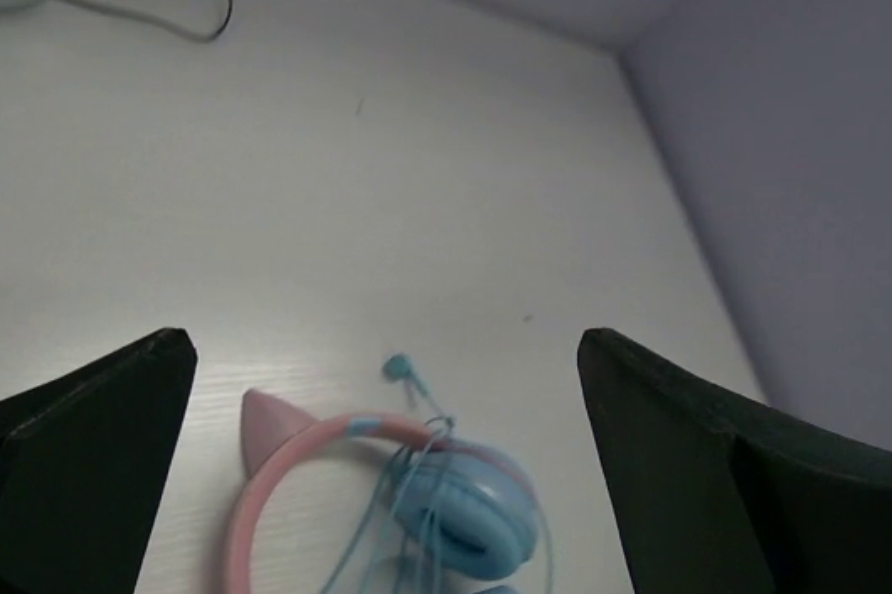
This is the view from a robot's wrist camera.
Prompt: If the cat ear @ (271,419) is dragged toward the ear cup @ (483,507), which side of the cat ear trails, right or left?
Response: left

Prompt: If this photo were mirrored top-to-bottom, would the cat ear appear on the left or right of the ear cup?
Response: left

